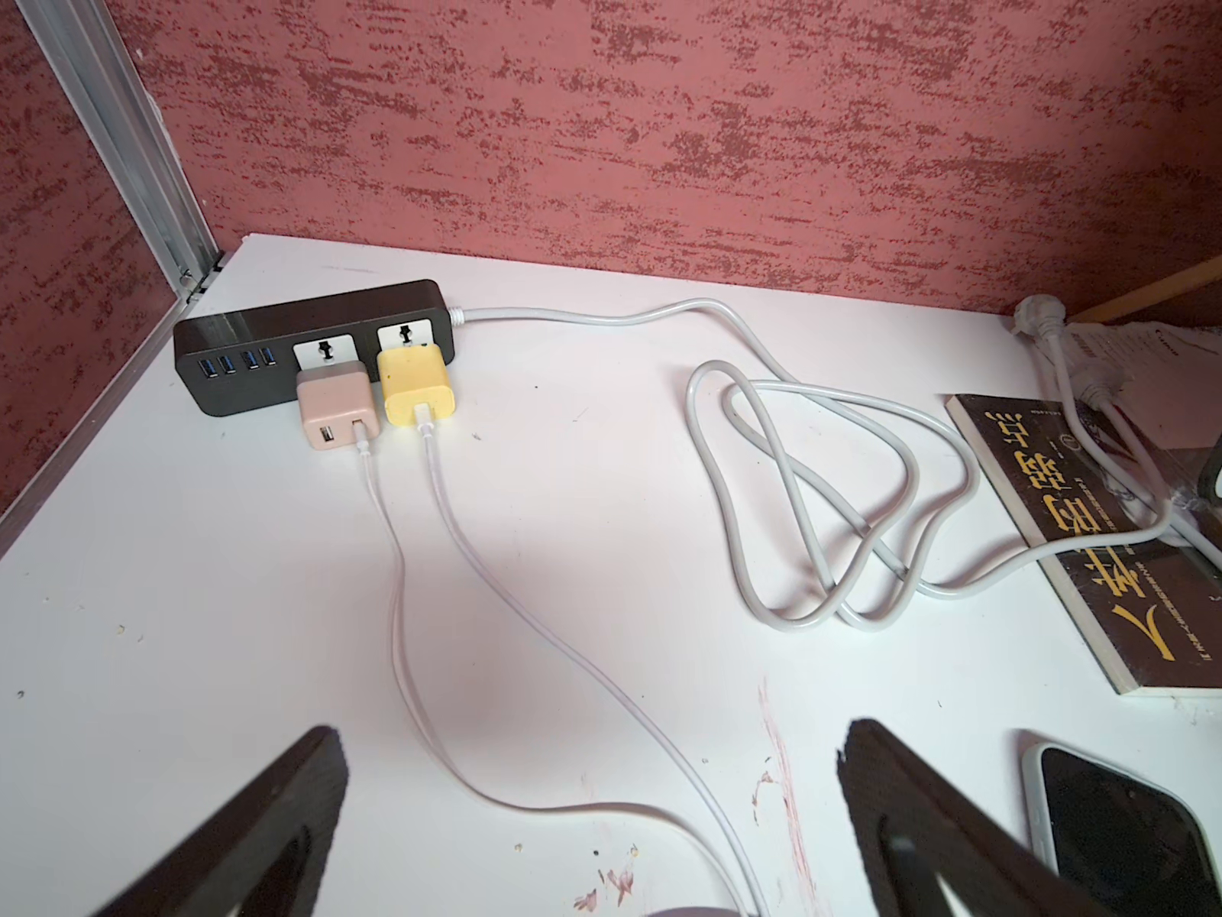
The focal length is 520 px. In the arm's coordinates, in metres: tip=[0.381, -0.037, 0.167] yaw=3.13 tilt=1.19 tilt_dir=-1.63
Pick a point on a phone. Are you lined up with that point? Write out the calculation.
Phone: pixel (1115, 832)
Going straight down, the gripper lands at: (547, 850)
Offset right in the picture ≈ 0.257 m
Offset up in the picture ≈ 0.008 m
Picture right, in the arm's axes = (cos(yaw), sin(yaw)) = (cos(3.13), sin(3.13)) = (-1.000, 0.012)
Picture up, in the arm's axes = (-sin(yaw), cos(yaw)) = (-0.012, -1.000)
Move = offset right × picture right + offset up × picture up = 0.257 × (-1.000, 0.012) + 0.008 × (-0.012, -1.000) = (-0.257, -0.005) m
Target = tip + move = (0.381, -0.037) + (-0.257, -0.005) = (0.124, -0.042) m
Distance to move = √((-0.257)² + (-0.005)²) = 0.257 m
Lined up (within 0.02 m)? 0.257 ≥ 0.02, so no
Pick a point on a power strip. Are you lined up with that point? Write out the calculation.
Power strip: pixel (244, 351)
Going straight down, the gripper lands at: (547, 850)
Offset right in the picture ≈ -0.193 m
Offset up in the picture ≈ 0.217 m
Picture right, in the arm's axes = (cos(yaw), sin(yaw)) = (cos(3.13), sin(3.13)) = (-1.000, 0.012)
Picture up, in the arm's axes = (-sin(yaw), cos(yaw)) = (-0.012, -1.000)
Move = offset right × picture right + offset up × picture up = -0.193 × (-1.000, 0.012) + 0.217 × (-0.012, -1.000) = (0.190, -0.219) m
Target = tip + move = (0.381, -0.037) + (0.190, -0.219) = (0.571, -0.256) m
Distance to move = √(0.190² + (-0.219)²) = 0.290 m
Lined up (within 0.02 m)? 0.290 ≥ 0.02, so no
